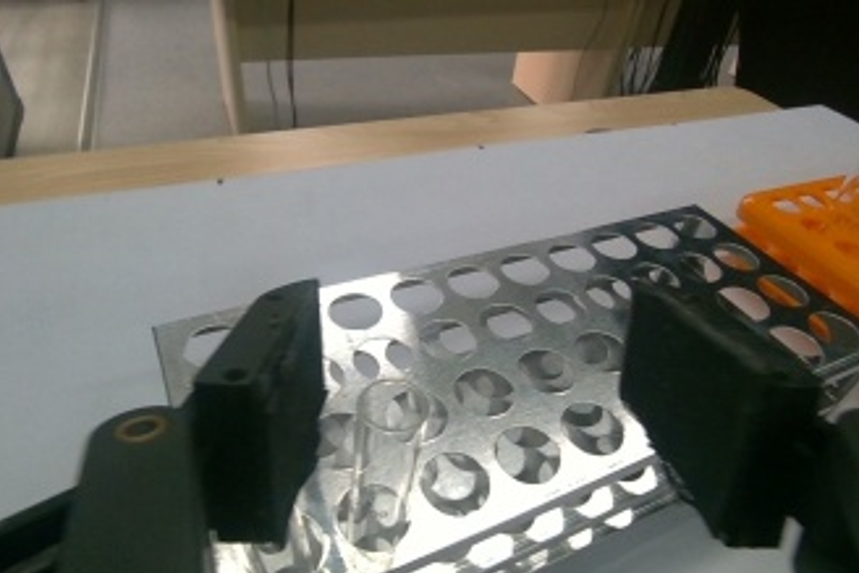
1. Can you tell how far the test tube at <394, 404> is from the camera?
16.6 centimeters
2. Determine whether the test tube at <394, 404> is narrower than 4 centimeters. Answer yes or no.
yes
